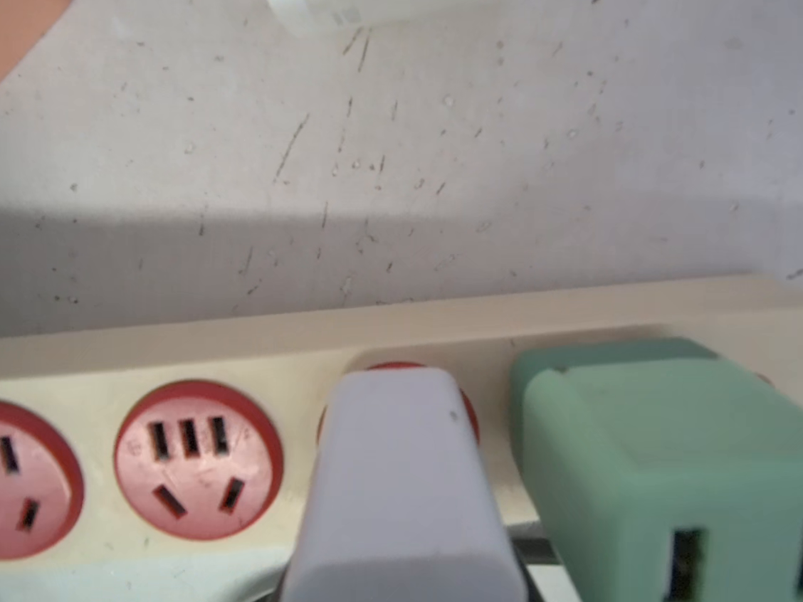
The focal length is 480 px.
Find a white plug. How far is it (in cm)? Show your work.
Position in the image: (369, 555)
Endpoints: (295, 551), (512, 551)
Span in pixels = 512 - 295 = 217 px
Actual span ~ 2.9 cm
Depth = focal length * actual span / span in pixels = 480 * 2.9 / 217 = 6.4 cm
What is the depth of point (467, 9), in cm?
12.5
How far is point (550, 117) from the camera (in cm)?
12.9
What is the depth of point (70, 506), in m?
0.11
